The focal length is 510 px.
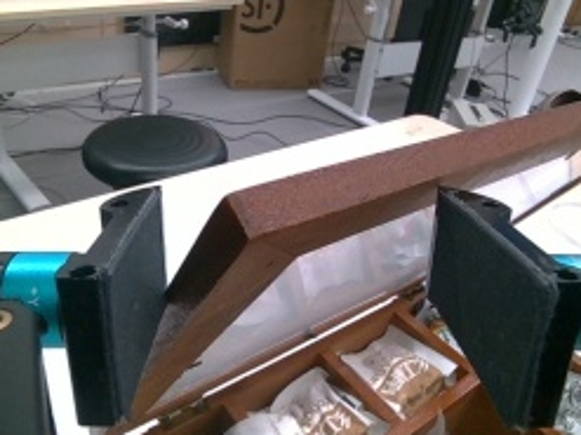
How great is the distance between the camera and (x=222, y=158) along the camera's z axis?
112.1 centimetres

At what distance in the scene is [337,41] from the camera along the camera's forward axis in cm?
296.7

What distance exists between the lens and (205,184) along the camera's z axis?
1.761 ft

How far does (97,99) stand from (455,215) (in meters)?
2.53

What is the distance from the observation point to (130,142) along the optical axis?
109.5cm

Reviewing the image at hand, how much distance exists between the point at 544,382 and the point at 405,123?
722mm

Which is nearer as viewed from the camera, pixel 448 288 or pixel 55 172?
pixel 448 288

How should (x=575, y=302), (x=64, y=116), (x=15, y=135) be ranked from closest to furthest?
(x=575, y=302) → (x=15, y=135) → (x=64, y=116)

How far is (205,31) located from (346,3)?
777mm

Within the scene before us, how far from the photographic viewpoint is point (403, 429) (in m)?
0.25

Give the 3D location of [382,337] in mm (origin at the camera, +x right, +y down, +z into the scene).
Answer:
(56, 74, 318)

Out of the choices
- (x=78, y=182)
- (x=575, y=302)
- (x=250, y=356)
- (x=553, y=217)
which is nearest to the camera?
(x=575, y=302)

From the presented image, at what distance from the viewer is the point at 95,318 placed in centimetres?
7.4

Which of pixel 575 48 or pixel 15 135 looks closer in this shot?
pixel 15 135

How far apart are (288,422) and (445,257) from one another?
164 mm

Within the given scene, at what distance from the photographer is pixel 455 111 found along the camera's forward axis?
2531 mm

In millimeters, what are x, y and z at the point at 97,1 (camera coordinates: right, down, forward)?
(-515, -577, 1328)

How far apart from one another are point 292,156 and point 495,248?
0.55 meters

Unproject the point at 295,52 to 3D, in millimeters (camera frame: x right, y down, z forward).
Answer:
(20, -858, 2677)

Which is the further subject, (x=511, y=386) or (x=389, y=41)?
(x=389, y=41)

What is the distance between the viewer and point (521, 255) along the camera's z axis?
0.08 metres

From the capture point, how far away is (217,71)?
2.80 meters

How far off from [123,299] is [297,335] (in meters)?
0.21
